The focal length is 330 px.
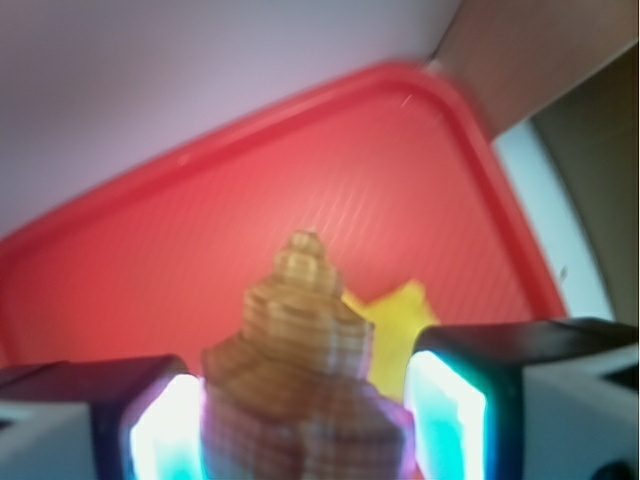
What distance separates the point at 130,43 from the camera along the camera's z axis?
0.141m

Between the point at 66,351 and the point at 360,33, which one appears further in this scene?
the point at 66,351

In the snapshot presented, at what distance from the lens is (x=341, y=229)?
0.239m

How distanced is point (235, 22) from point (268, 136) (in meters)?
0.089

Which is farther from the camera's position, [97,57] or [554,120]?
[554,120]

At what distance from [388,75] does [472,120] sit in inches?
2.63

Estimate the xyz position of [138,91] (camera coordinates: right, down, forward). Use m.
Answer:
(-0.088, -0.082, 0.170)

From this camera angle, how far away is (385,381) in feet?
0.702

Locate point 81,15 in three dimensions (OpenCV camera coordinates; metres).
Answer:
(-0.087, -0.090, 0.117)

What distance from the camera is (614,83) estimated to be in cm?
16.0

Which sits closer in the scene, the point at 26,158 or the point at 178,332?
the point at 26,158

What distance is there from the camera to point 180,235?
0.243 meters

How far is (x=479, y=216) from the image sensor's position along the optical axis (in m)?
0.236

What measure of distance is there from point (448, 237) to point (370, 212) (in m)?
0.059

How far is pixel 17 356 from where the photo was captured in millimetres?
248

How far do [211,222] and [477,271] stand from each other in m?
0.197

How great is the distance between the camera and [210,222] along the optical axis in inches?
9.54
